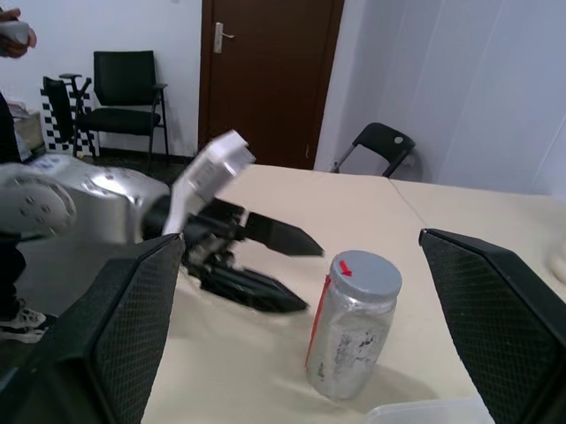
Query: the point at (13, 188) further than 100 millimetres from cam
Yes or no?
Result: yes
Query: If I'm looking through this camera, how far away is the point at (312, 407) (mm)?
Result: About 262 millimetres.
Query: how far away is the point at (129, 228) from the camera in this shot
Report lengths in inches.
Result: Roughly 9.8 inches.
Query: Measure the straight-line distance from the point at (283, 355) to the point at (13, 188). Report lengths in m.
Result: About 0.243 metres apart.
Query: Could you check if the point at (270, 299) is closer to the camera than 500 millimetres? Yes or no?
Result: yes
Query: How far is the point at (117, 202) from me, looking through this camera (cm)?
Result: 24.1 centimetres.
